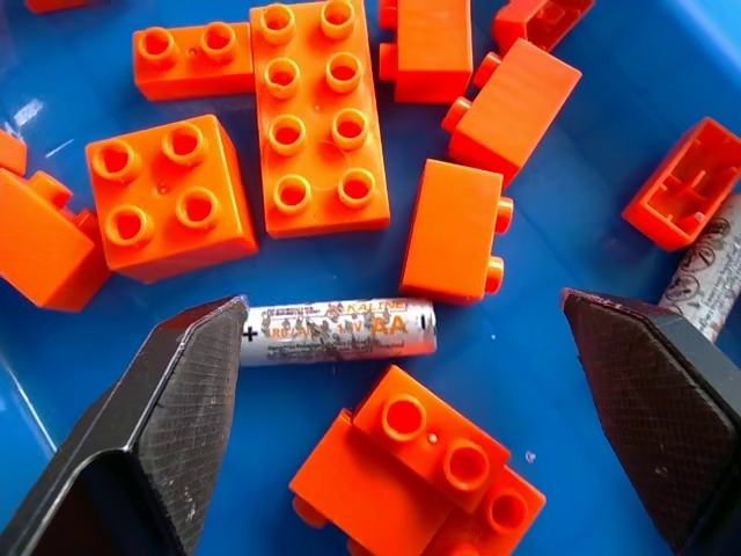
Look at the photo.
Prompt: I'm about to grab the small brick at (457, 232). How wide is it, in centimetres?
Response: 1.9 centimetres

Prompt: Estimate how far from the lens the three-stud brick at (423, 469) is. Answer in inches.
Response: 3.8 inches

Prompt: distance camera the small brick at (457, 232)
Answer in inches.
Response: 4.3 inches

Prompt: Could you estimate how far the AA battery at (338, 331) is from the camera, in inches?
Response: 4.2 inches

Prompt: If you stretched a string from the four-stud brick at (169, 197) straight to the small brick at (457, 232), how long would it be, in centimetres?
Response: 6.8 centimetres

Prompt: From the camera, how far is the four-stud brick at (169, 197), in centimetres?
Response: 10.6 centimetres

